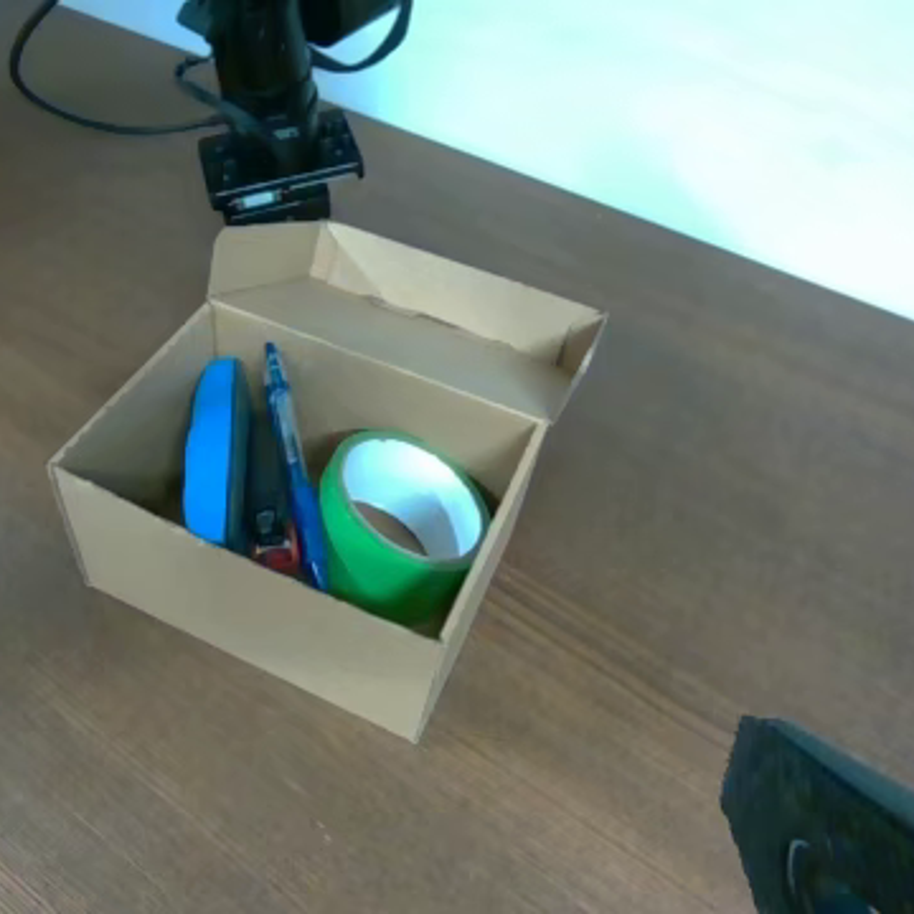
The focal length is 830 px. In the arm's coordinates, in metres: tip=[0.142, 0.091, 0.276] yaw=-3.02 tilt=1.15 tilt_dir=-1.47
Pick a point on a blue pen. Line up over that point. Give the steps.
Blue pen: pixel (305, 503)
Spot straight below the gripper: below the image
Offset right in the image ≈ -0.010 m
Offset up in the image ≈ 0.208 m
Image right, in the arm's axes = (cos(yaw), sin(yaw)) = (cos(-3.02), sin(-3.02)) = (-0.993, -0.121)
Image up, in the arm's axes = (-sin(yaw), cos(yaw)) = (0.121, -0.993)
Move = offset right * image right + offset up * image up = -0.010 * (-0.993, -0.121) + 0.208 * (0.121, -0.993) = (0.035, -0.205) m
Goal = tip + move = (0.142, 0.091) + (0.035, -0.205) = (0.177, -0.114) m
Length of the move = sqrt(0.035^2 + (-0.205)^2) = 0.208 m
Lined up before moving (within 0.02 m)? 0.208 >= 0.02, so no
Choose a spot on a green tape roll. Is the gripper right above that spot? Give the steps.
Green tape roll: pixel (389, 473)
Spot straight below the gripper: below the image
Offset right in the image ≈ 0.034 m
Offset up in the image ≈ 0.247 m
Image right, in the arm's axes = (cos(yaw), sin(yaw)) = (cos(-3.02), sin(-3.02)) = (-0.993, -0.121)
Image up, in the arm's axes = (-sin(yaw), cos(yaw)) = (0.121, -0.993)
Move = offset right * image right + offset up * image up = 0.034 * (-0.993, -0.121) + 0.247 * (0.121, -0.993) = (-0.004, -0.249) m
Goal = tip + move = (0.142, 0.091) + (-0.004, -0.249) = (0.138, -0.158) m
Length of the move = sqrt((-0.004)^2 + (-0.249)^2) = 0.249 m
Lined up (within 0.02 m)? 0.249 >= 0.02, so no
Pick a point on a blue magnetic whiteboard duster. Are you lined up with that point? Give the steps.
Blue magnetic whiteboard duster: pixel (222, 410)
Spot straight below the gripper: below the image
Offset right in the image ≈ -0.055 m
Offset up in the image ≈ 0.261 m
Image right, in the arm's axes = (cos(yaw), sin(yaw)) = (cos(-3.02), sin(-3.02)) = (-0.993, -0.121)
Image up, in the arm's axes = (-sin(yaw), cos(yaw)) = (0.121, -0.993)
Move = offset right * image right + offset up * image up = -0.055 * (-0.993, -0.121) + 0.261 * (0.121, -0.993) = (0.086, -0.253) m
Goal = tip + move = (0.142, 0.091) + (0.086, -0.253) = (0.228, -0.162) m
Length of the move = sqrt(0.086^2 + (-0.253)^2) = 0.267 m
Lined up (within 0.02 m)? 0.267 >= 0.02, so no
